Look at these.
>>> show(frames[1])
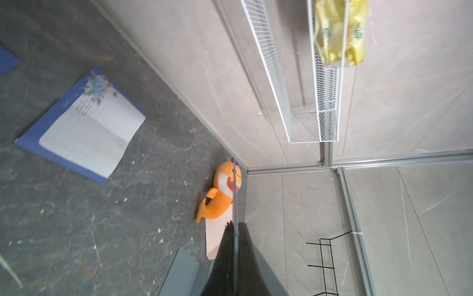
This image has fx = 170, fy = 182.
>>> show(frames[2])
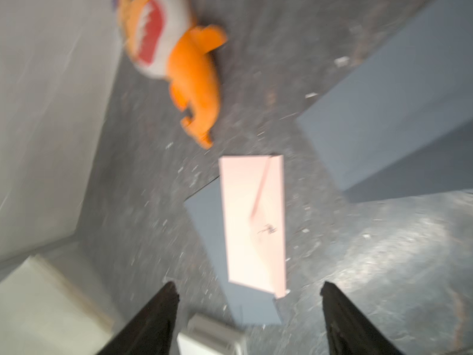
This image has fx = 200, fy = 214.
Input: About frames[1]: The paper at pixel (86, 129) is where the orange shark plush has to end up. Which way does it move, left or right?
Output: left
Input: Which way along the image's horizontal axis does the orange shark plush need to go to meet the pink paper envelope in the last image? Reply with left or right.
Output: right
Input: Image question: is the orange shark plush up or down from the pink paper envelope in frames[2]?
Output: up
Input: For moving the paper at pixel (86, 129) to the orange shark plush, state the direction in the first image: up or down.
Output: down
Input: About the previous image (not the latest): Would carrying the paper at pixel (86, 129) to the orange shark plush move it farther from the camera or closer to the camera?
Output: farther
